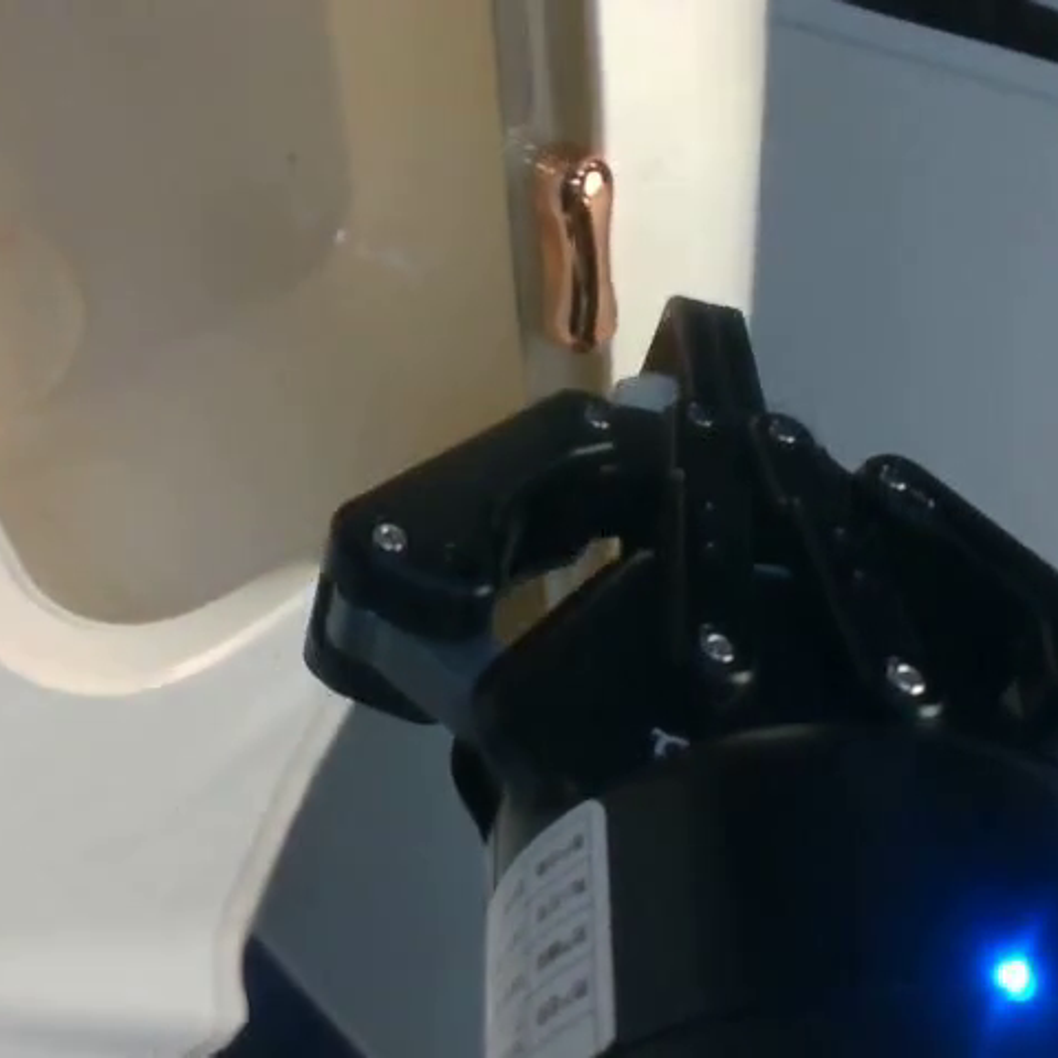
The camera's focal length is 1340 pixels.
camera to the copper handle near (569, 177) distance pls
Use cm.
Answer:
Estimated at 25.8 cm.
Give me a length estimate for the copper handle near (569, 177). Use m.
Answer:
I make the copper handle near (569, 177) about 0.043 m.
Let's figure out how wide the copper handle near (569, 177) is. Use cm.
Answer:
1.4 cm
